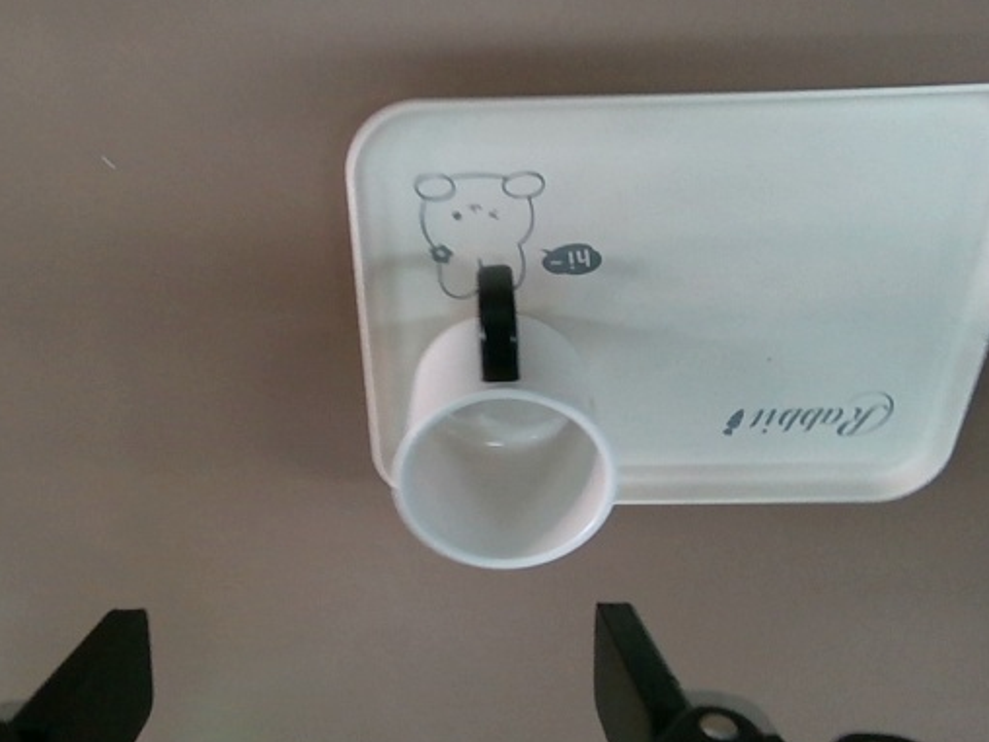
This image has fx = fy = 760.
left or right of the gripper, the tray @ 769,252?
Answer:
right
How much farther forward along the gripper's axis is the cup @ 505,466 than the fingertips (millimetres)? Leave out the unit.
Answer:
237
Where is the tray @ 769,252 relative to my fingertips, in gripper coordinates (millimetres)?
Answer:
right 173; up 85; forward 200
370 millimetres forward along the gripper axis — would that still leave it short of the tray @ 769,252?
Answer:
No.
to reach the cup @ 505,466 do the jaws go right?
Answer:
Yes.
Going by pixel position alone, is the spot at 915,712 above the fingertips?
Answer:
No.
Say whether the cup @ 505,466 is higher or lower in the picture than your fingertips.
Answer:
Higher.
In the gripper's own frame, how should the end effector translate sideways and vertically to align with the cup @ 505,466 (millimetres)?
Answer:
right 53; down 27
